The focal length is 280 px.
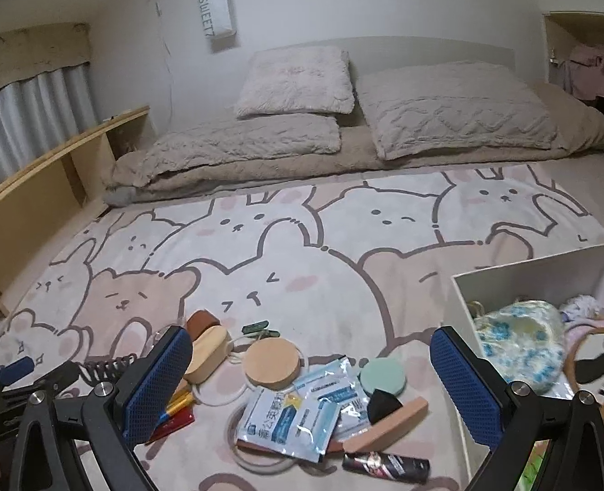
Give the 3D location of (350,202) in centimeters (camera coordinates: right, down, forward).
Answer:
(10.3, -9.2, 59.2)

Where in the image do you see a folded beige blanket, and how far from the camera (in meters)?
[310, 144], 0.740 meters

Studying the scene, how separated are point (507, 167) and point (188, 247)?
82.5cm

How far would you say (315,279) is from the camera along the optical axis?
421 mm

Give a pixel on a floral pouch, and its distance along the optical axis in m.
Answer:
(519, 344), 0.177 m

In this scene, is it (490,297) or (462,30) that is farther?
(462,30)

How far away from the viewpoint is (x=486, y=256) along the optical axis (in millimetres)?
382

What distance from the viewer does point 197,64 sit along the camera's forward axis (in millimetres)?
953

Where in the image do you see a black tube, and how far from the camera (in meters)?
(385,464), 0.185 meters

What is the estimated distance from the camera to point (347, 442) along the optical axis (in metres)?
0.202

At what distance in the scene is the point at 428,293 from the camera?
1.174 ft

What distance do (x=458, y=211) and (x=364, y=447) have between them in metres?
0.465

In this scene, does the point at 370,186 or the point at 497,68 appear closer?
the point at 370,186

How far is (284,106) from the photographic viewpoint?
2.651ft

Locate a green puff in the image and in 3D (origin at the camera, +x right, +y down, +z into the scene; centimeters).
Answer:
[382, 378], at (8.4, 14.0, 26.3)

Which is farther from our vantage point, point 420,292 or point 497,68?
point 497,68

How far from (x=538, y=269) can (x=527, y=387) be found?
23.8 centimetres

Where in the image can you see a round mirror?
(601, 371)

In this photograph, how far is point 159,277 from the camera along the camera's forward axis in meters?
0.510

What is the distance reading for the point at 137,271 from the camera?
53.6 centimetres

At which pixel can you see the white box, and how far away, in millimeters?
(537, 271), 216 millimeters

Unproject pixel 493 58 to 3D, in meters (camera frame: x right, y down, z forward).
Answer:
(0.819, -0.819, 0.803)

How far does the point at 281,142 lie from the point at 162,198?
409 millimetres
